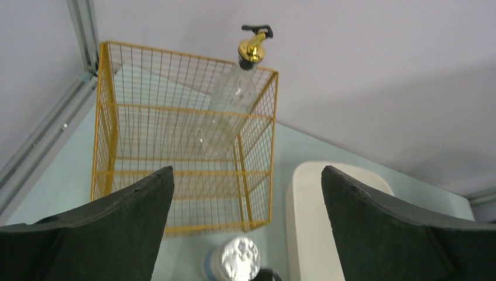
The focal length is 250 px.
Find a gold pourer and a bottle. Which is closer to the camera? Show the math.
Gold pourer: at (250, 49), depth: about 32.1 cm
Bottle: at (234, 95), depth: about 36.8 cm
Compare the depths: 32.1 < 36.8
Answer: gold pourer
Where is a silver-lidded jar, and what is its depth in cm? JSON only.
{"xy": [231, 261], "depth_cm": 32.9}
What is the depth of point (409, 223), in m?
0.068
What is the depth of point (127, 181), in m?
0.473
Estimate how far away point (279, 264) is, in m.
0.498
